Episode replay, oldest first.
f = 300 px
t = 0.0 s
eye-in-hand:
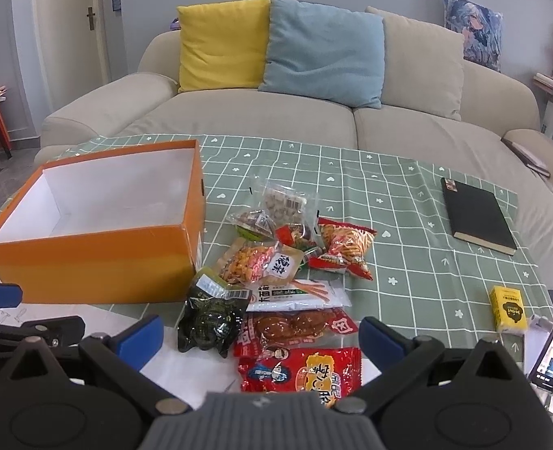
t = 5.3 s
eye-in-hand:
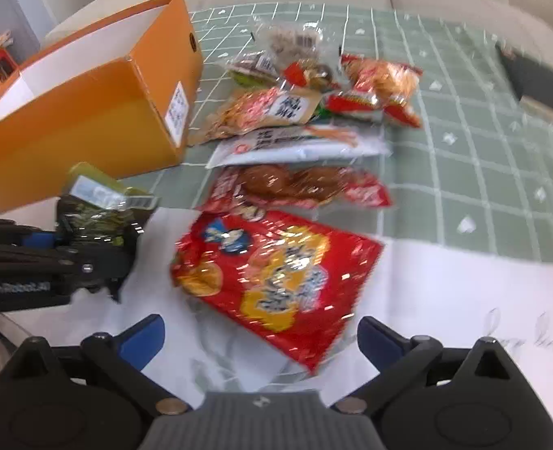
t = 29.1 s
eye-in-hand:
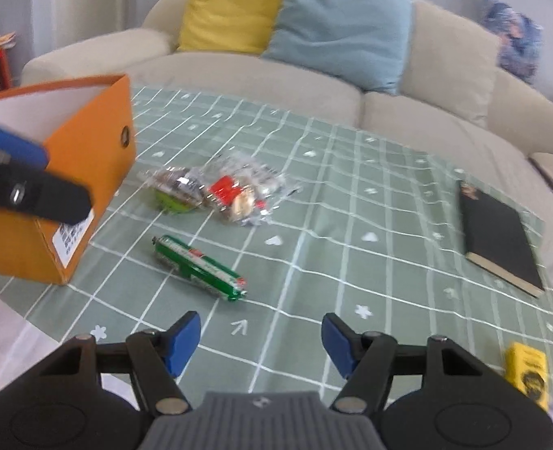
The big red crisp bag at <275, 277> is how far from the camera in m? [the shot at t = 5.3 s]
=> 0.172 m
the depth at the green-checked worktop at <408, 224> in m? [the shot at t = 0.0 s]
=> 0.493 m
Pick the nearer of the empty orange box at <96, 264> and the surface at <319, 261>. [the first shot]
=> the empty orange box at <96, 264>
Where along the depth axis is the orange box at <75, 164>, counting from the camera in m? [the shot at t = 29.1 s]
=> 0.212 m
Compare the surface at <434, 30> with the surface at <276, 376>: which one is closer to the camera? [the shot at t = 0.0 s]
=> the surface at <276, 376>
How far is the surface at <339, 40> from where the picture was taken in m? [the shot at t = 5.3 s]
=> 0.396 m
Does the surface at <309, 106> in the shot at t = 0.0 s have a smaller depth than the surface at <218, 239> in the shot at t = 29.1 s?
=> no
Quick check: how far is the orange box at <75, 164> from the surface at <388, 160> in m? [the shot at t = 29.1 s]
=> 0.445 m
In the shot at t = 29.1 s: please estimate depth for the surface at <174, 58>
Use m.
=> 0.799 m
